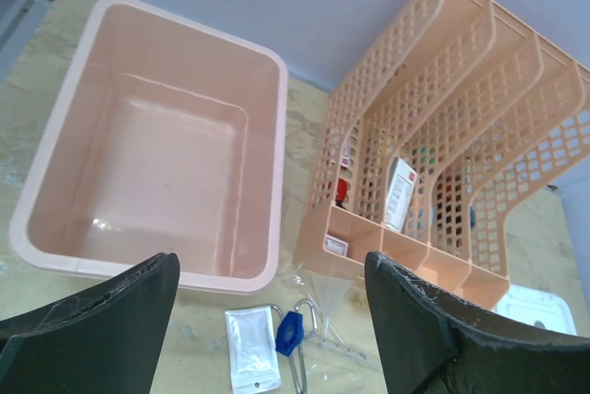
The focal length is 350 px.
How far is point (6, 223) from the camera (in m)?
0.38
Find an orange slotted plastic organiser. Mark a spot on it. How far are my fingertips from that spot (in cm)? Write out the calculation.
Where the fingertips would meet: pixel (270, 260), depth ≈ 14.8 cm
Orange slotted plastic organiser: pixel (478, 88), depth ≈ 51.5 cm
Ahead = object depth - fingertip depth = 51.5 - 14.8 = 36.7 cm
Right of the fingertips ≈ 28.7 cm
Down from the fingertips ≈ -19.0 cm
Distance = sqrt(ahead^2 + right^2 + down^2) = sqrt(36.7^2 + 28.7^2 + (-19.0)^2) = 50.3 cm
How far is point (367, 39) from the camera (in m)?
0.56
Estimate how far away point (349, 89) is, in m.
0.56
